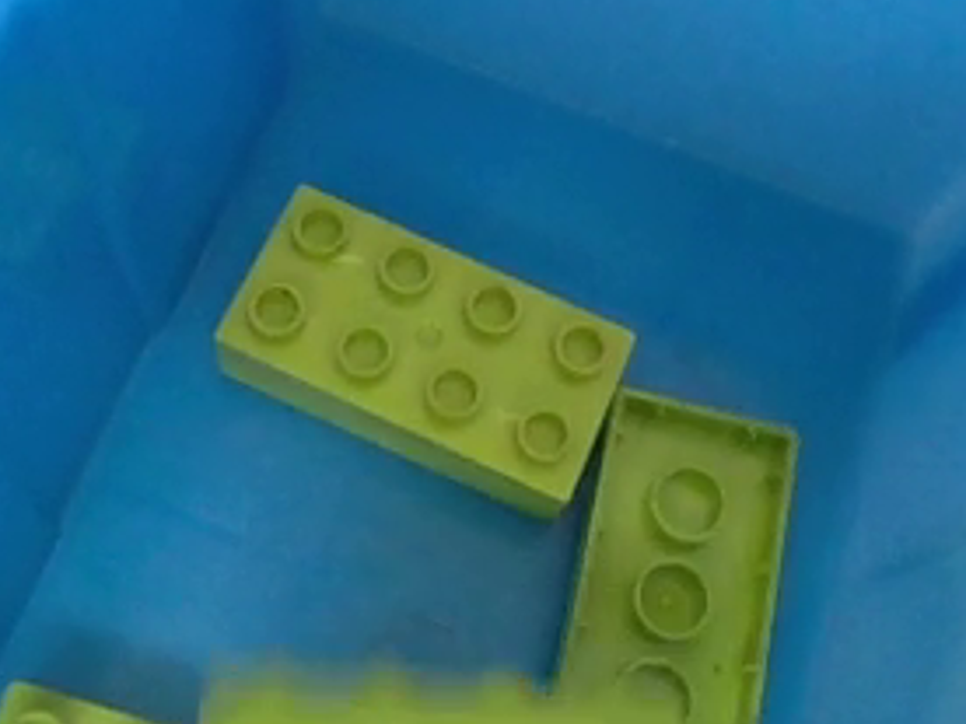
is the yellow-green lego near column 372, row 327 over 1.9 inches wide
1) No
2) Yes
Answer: 1
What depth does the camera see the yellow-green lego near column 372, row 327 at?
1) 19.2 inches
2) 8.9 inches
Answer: 2
